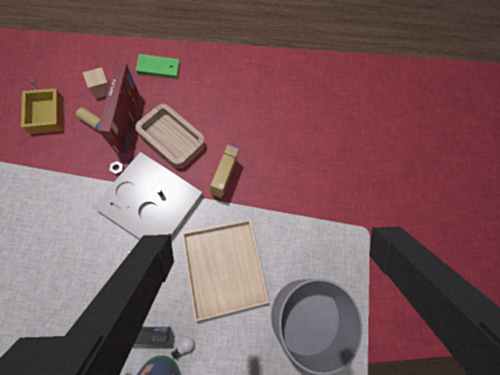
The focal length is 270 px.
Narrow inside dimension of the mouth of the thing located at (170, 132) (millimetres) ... 57
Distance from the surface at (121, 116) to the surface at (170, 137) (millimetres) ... 88
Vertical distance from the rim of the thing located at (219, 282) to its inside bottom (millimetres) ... 12
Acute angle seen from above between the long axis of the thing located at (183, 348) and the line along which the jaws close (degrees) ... 34
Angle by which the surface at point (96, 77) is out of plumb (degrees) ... 90
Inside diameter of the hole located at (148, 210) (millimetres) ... 33
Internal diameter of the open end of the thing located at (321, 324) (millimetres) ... 117
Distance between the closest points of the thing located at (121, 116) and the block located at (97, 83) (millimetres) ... 29
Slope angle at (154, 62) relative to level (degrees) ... 0
